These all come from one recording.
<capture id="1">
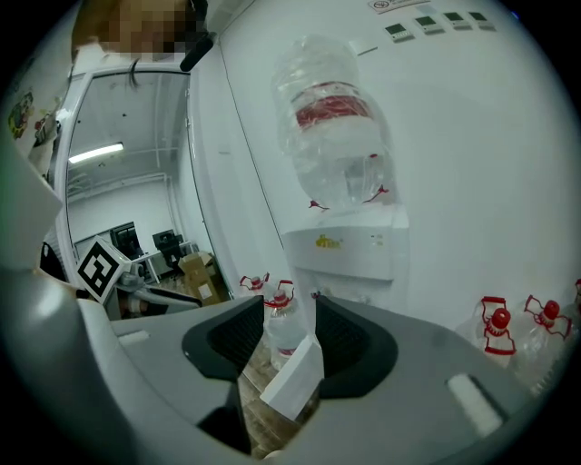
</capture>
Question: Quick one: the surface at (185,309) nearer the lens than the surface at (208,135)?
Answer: yes

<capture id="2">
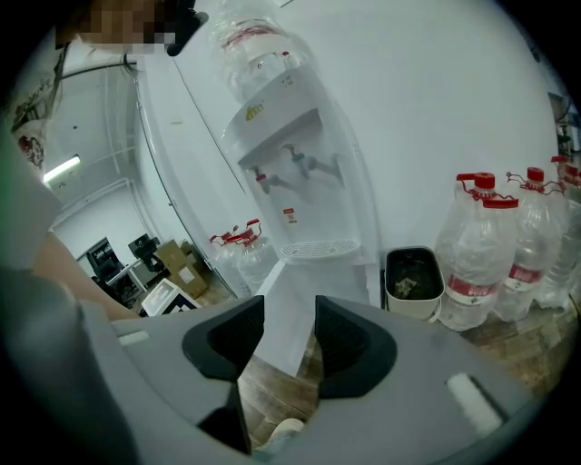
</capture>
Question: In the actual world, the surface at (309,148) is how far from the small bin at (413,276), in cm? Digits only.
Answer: 57.6

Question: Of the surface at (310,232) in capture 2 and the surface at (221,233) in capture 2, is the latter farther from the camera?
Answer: yes

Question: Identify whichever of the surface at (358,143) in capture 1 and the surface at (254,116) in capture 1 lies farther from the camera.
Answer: surface at (254,116) in capture 1

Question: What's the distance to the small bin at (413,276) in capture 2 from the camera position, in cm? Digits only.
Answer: 40.3

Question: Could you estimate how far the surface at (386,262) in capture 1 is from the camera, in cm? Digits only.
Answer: 20.2

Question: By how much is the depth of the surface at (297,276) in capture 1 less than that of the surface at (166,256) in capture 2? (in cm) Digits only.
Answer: 71.9

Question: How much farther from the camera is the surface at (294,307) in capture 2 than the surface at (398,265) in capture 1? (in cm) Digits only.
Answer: 27.7

